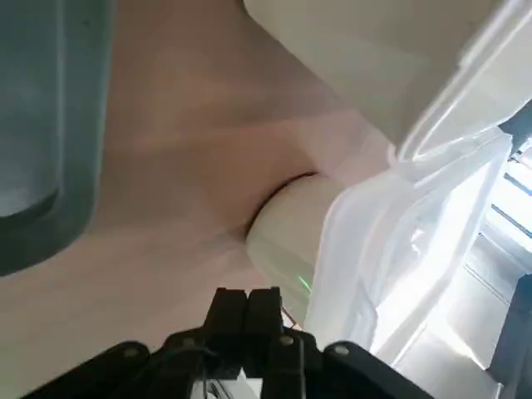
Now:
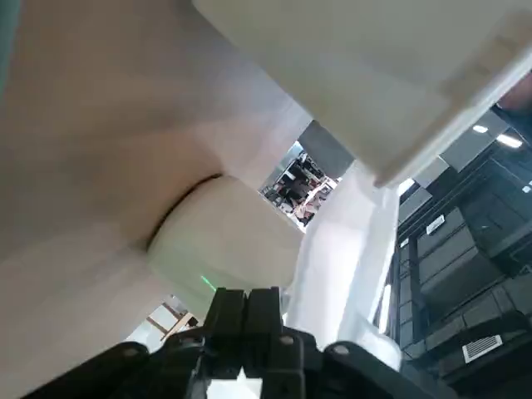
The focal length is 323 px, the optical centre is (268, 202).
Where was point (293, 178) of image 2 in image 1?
hidden
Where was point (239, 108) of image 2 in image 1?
[324, 107]
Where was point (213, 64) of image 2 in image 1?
[285, 67]
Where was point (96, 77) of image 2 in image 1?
[181, 84]
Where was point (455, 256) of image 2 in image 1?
out of view
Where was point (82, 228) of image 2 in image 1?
[185, 208]
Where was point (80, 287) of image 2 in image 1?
[189, 262]
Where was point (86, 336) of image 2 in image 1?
[200, 311]
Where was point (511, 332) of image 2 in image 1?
out of view
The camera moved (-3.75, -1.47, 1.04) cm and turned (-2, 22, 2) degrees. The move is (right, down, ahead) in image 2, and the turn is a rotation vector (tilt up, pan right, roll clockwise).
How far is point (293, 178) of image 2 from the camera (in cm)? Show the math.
Match in image 1: hidden, so can't triangulate
Depth ~ 558.1 cm
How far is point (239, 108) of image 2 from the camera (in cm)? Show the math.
Match in image 1: (324, 107)
Lens distortion: small
Corrected for the turn = (324, 107) rotated by (2, -22, -2) degrees = (195, 94)
Disparity in x = 195 - 239 = -44 px
Pixels from centre = 195 - 268 = -73 px
Depth = (focal length * move right - pixels from centre * move ahead) / disparity = (323 * (-3.75) - (-73) * 1.04) / (-44) = (-1211.25 - (-75.92)) / (-44) = -1135.33 / (-44) = 25.8 cm
